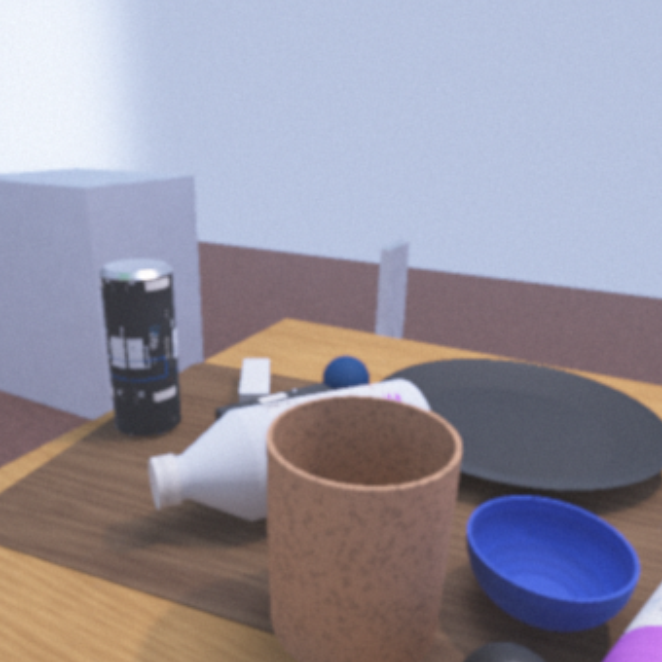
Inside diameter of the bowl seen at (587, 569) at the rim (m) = 0.077 metres
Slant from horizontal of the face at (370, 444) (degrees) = 89°
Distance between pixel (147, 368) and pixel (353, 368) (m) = 0.174 metres
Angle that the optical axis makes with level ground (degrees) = 19°
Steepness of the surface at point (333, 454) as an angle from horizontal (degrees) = 89°
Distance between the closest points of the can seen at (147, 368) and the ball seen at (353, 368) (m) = 0.124 metres
